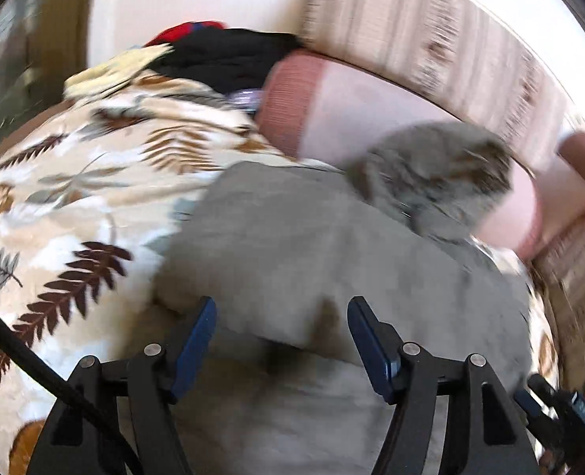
Say the depth of the spot at pixel (201, 169).
A. 23.7 inches
B. 44.4 inches
C. 83.4 inches
D. 12.6 inches
D.
quick check: the spot at pixel (105, 117) or the spot at pixel (353, 249) closer to cam?
A. the spot at pixel (353, 249)
B. the spot at pixel (105, 117)
A.
Which is farther out, the spot at pixel (346, 59) or the spot at pixel (233, 346)?
A. the spot at pixel (346, 59)
B. the spot at pixel (233, 346)
A.
What distance is the spot at pixel (113, 329) from the camera at?
A. 6.0 inches
B. 4.0 inches
C. 2.7 inches
D. 1.8 inches
A.
what depth is the spot at pixel (91, 119) at
A. 8.2 inches
B. 19.2 inches
C. 12.5 inches
D. 29.3 inches
C.
